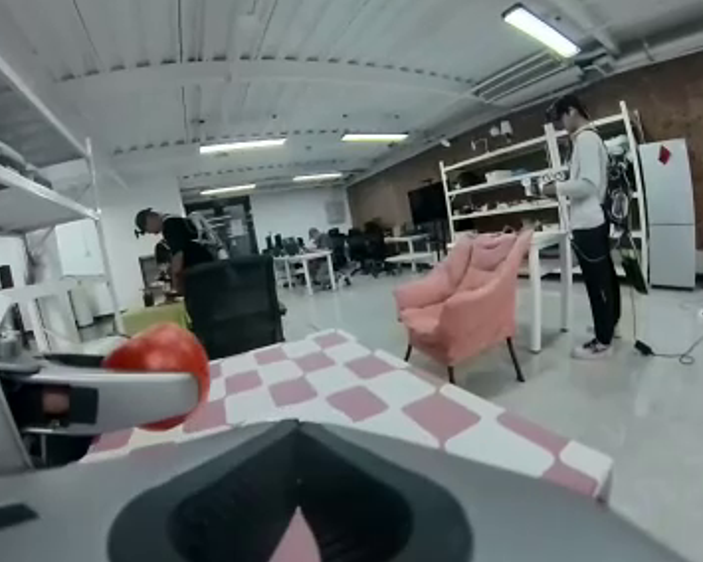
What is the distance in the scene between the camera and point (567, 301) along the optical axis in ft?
7.493

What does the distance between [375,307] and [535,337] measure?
2118 millimetres

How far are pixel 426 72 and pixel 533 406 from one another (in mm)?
3846

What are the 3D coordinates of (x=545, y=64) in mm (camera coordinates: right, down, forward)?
(2589, -2762, 3100)

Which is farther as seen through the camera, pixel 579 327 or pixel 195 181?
pixel 195 181

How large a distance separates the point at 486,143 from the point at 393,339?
12.119ft

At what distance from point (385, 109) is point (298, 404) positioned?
16.052ft

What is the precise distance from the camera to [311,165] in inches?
210.65

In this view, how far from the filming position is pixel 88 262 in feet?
13.041

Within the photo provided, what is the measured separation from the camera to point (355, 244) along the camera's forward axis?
588.5 centimetres

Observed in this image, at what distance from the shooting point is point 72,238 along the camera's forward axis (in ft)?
12.068

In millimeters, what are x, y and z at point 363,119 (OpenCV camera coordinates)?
(240, -2636, 4574)

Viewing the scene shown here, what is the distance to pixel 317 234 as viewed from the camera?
5332 mm

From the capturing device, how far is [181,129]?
338.2 cm

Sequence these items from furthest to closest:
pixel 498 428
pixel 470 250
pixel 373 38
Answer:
pixel 373 38 → pixel 470 250 → pixel 498 428

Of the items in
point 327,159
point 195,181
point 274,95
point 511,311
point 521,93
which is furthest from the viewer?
point 327,159

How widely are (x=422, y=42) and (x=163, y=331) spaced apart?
3.720 meters

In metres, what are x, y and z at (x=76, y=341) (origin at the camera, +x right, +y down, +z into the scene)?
(-1.983, 0.452, 1.629)

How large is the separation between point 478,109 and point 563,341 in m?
4.149

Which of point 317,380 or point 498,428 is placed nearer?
point 498,428

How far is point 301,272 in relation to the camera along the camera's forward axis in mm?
5754

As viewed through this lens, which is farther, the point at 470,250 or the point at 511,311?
the point at 470,250

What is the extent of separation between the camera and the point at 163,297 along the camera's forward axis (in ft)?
8.981
